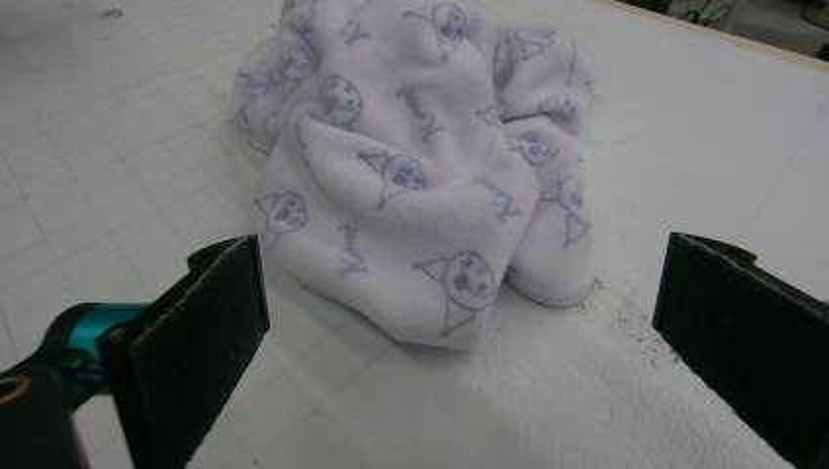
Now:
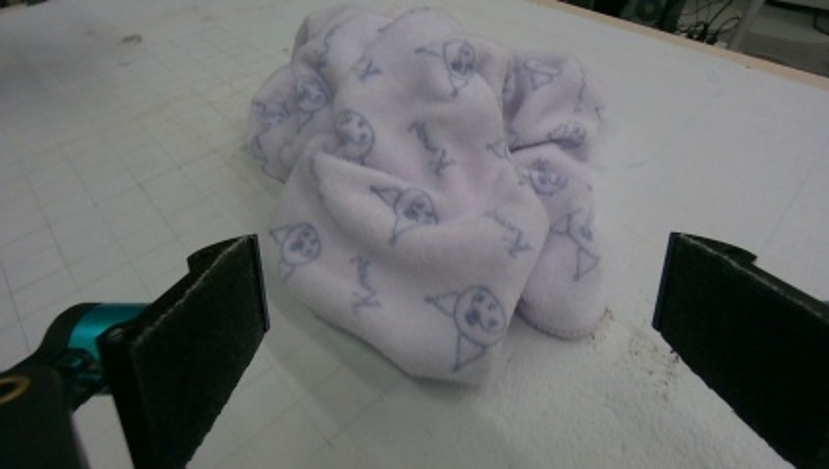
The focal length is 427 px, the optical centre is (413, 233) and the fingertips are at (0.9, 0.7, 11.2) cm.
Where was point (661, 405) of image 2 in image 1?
[650, 371]
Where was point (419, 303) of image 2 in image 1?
[407, 269]
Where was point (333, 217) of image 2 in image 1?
[319, 184]
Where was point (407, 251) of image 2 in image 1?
[395, 216]
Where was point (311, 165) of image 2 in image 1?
[297, 131]
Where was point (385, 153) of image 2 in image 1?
[373, 119]
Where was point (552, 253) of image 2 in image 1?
[542, 219]
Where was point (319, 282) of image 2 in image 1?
[306, 250]
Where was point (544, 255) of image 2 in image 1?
[534, 221]
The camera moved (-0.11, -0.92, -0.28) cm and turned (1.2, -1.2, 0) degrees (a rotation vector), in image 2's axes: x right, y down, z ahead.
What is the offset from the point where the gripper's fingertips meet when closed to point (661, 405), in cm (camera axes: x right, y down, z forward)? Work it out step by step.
In image 1: (650, 371)
Lens distortion: small
Without the rotation = (650, 371) rotated by (-1.2, 1.2, 0) degrees = (664, 383)
Disparity in y = 383 − 405 = -22 px
Pixels from centre = 383 − 233 = 150 px
Depth = (focal length × move down − pixels from centre × move ahead) ÷ disparity = (427 × (-0.92) − 150 × (-0.28)) ÷ (-22) = (-392.84 − (-42)) ÷ (-22) = -350.84 ÷ (-22) = 15.9 cm
Right of the camera = (x − centre x) × depth ÷ focal length = (661 − 413) × 15.9 ÷ 427 = 9.2 cm
Down from the camera = (y − centre y) × depth ÷ focal length = (405 − 233) × 15.9 ÷ 427 = 6.4 cm
From the fingertips = (right, down, depth) − fingertips = (9.2, 6.4, 15.9) − (0.9, 0.7, 11.2) = (8.3, 5.7, 4.7) cm
Between the fingers? no
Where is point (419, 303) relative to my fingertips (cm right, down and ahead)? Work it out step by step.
In image 1: (407, 269)
Lens distortion: small
Without the rotation = (407, 269) rotated by (-1.2, 1.2, 0) degrees = (416, 278)
Disparity in y = 278 − 303 = -25 px
Pixels from centre = 278 − 233 = 45 px
Depth = (focal length × move down − pixels from centre × move ahead) ÷ disparity = (427 × (-0.92) − 45 × (-0.28)) ÷ (-25) = (-392.84 − (-12.6)) ÷ (-25) = -380.24 ÷ (-25) = 15.2 cm
Right of the camera = (x − centre x) × depth ÷ focal length = (419 − 413) × 15.2 ÷ 427 = 0.2 cm
Down from the camera = (y − centre y) × depth ÷ focal length = (303 − 233) × 15.2 ÷ 427 = 2.5 cm
From the fingertips = (right, down, depth) − fingertips = (0.2, 2.5, 15.2) − (0.9, 0.7, 11.2) = (-0.7, 1.8, 4.0) cm
Between the fingers? no
